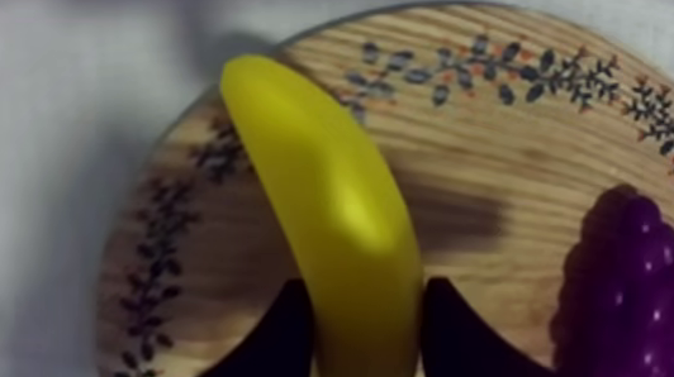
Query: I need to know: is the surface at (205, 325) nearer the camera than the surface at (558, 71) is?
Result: No.
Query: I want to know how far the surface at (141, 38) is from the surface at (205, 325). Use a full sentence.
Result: distance from the surface at (141, 38) to the surface at (205, 325) is roughly 118 mm
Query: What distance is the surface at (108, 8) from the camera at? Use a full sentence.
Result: Measured from the camera, the surface at (108, 8) is 170 mm away.
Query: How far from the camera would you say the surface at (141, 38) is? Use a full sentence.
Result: Seen from the camera, the surface at (141, 38) lies at a depth of 173 mm.
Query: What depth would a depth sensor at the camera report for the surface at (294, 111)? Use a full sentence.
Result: Along the camera's viewing axis, the surface at (294, 111) is 130 mm out.
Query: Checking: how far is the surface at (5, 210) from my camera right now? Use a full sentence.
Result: The camera sees the surface at (5, 210) at a depth of 186 mm.
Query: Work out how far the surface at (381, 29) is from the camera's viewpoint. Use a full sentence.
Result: The z-distance from the camera to the surface at (381, 29) is 155 mm.
